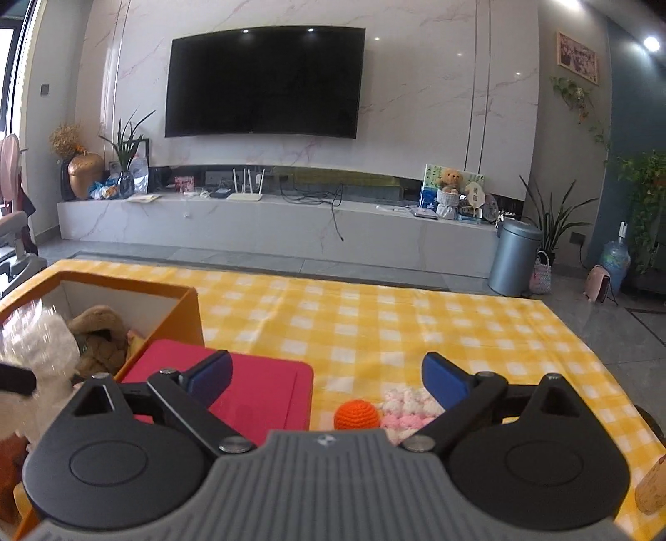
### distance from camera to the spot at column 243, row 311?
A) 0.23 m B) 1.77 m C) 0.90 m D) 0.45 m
D

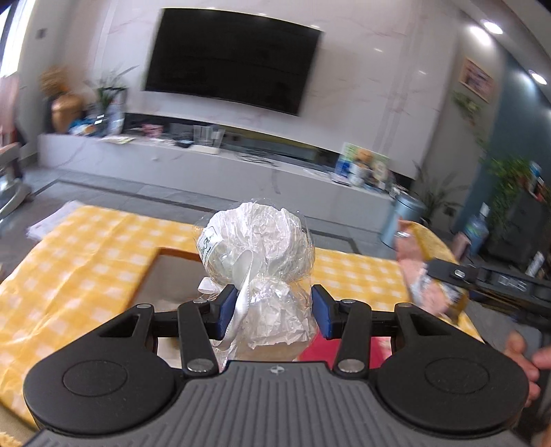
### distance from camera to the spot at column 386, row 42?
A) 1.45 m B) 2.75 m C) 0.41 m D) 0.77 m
A

